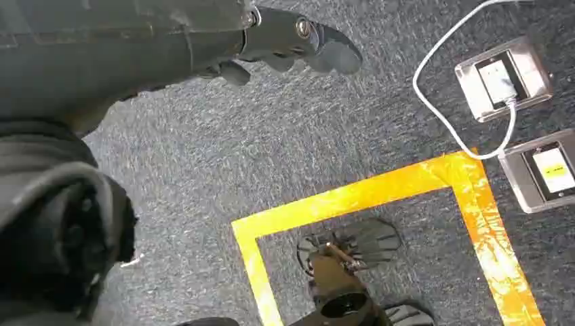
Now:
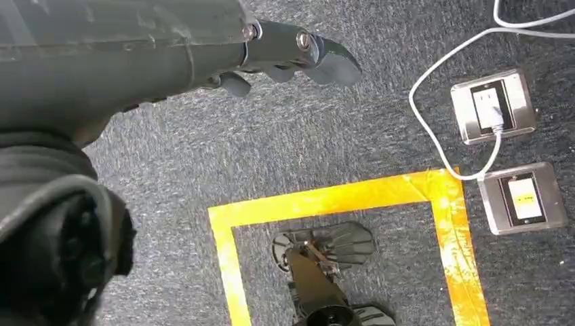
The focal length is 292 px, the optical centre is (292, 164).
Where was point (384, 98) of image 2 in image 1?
[387, 88]
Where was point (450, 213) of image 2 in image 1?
[475, 196]
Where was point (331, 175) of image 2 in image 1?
[346, 173]
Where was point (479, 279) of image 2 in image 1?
[519, 263]
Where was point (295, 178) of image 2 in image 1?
[311, 181]
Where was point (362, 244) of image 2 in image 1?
[386, 240]
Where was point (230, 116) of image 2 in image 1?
[241, 130]
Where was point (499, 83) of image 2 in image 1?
[505, 54]
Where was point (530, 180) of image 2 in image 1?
[557, 150]
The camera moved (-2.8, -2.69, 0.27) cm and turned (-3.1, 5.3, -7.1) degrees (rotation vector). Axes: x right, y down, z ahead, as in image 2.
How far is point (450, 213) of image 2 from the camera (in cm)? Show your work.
Same point in image 1: (475, 196)
Lens distortion: small
Without the rotation = (475, 196) rotated by (3.1, -5.3, 7.1) degrees = (434, 198)
Shift in x = 434 - 450 = -16 px
Pixels from centre = 434 - 292 = 142 px
Depth = (focal length × move right - pixels from centre × move ahead) / shift = (292 × (-2.8) - 142 × 0.27) / (-16) = (-817.6 - 38.34) / (-16) = -855.94 / (-16) = 53.5 cm
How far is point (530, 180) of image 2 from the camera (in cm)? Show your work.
Same point in image 1: (557, 150)
Lens distortion: small
Without the rotation = (557, 150) rotated by (3.1, -5.3, 7.1) degrees = (512, 165)
Shift in x = 512 - 530 = -18 px
Pixels from centre = 512 - 292 = 220 px
Depth = (focal length × move right - pixels from centre × move ahead) / shift = (292 × (-2.8) - 220 × 0.27) / (-18) = (-817.6 - 59.4) / (-18) = -877 / (-18) = 48.7 cm
